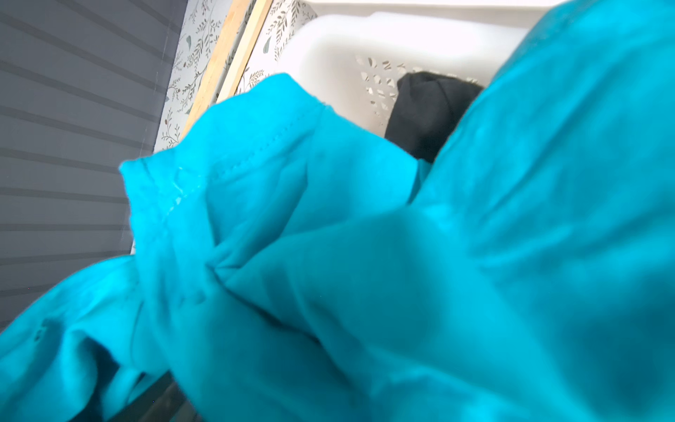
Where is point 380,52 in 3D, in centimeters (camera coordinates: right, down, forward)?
(2.5, -8.8, 14.1)

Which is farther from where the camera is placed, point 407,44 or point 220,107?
point 407,44

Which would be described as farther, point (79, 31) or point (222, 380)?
point (79, 31)

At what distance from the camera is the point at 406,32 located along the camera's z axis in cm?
12.7

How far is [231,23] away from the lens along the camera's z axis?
30.2cm

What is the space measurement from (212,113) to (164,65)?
526mm

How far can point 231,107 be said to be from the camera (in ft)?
0.322

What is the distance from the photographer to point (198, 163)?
96 millimetres

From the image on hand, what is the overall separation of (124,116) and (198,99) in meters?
0.242

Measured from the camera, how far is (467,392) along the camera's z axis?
6.1cm

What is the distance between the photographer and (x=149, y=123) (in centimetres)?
48.0

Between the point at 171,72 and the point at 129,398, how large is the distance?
52.5cm

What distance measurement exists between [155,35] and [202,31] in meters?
0.116

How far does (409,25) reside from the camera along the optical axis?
126 mm

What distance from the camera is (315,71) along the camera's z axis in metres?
0.174

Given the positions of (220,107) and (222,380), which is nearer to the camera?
(222,380)

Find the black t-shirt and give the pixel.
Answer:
[423,113]

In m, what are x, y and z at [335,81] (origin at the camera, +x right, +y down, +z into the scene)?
(-0.002, -0.093, 0.182)
